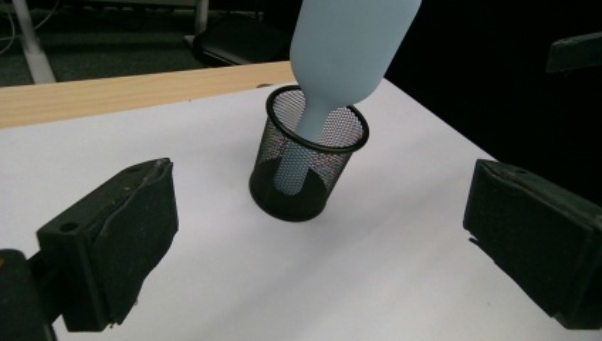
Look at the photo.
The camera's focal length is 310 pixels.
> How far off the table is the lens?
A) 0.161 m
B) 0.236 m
B
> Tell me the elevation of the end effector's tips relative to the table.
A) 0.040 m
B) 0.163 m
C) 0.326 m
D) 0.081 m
B
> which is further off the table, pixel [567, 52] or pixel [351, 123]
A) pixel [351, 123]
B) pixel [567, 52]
B
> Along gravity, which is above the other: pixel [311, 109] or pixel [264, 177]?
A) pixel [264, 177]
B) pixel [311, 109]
B
